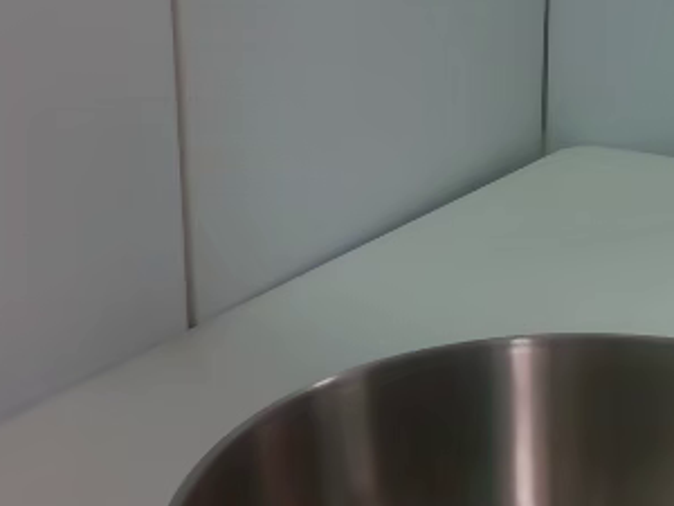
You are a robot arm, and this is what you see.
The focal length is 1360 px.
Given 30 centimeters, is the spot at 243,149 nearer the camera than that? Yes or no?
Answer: no
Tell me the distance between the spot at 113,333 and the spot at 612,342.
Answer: 28 centimeters
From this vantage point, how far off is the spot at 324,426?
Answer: 39 centimeters
